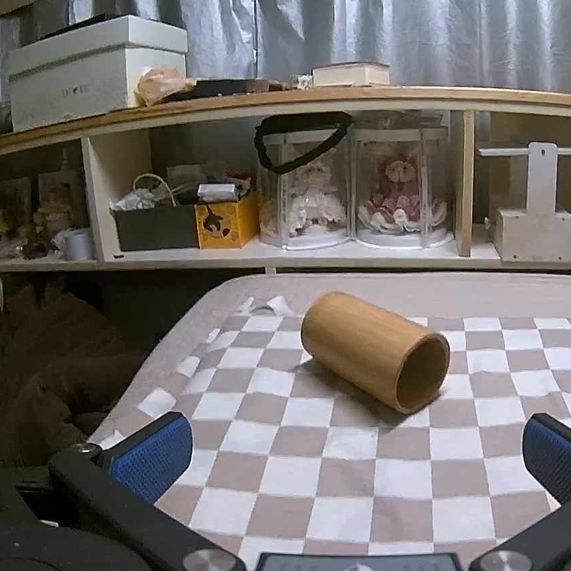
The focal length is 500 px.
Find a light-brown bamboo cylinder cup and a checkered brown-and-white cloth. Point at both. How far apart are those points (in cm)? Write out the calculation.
Light-brown bamboo cylinder cup: pixel (376, 359), depth: about 39.6 cm
Checkered brown-and-white cloth: pixel (292, 455), depth: about 36.6 cm
Gap in the image plane: about 9.5 cm
Depth gap = 39.6 - 36.6 = 3.0 cm
Distance = sqrt(gap in the image plane^2 + depth gap^2) = sqrt(9.5^2 + 3.0^2) = 10.0 cm
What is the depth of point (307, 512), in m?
0.32
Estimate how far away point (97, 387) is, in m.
0.59
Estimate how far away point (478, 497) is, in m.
0.32
